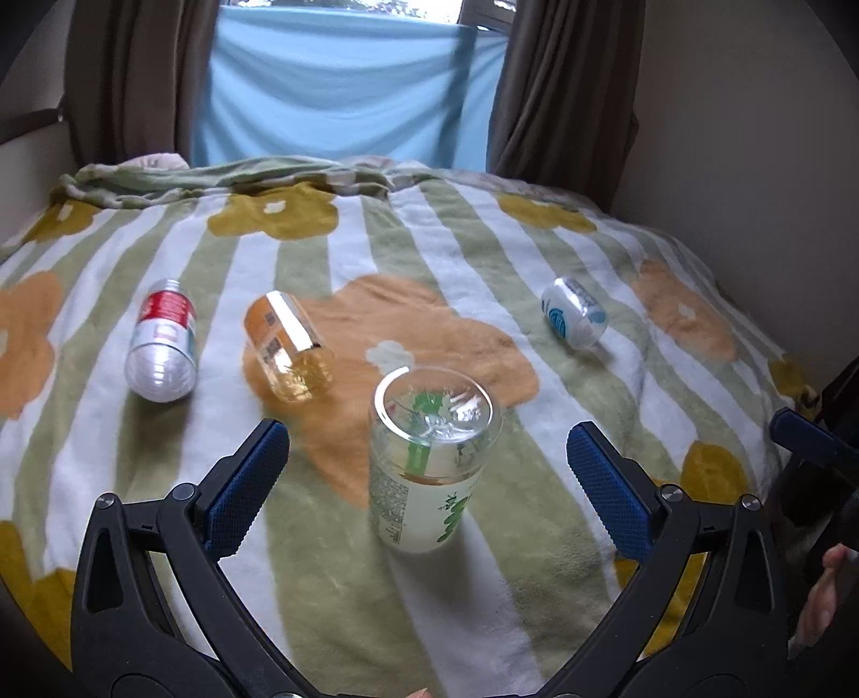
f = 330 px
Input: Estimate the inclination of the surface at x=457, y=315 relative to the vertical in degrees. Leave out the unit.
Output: 90
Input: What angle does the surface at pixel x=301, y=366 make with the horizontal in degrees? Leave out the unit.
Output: 85
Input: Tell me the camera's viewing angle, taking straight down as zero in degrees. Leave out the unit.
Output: 50
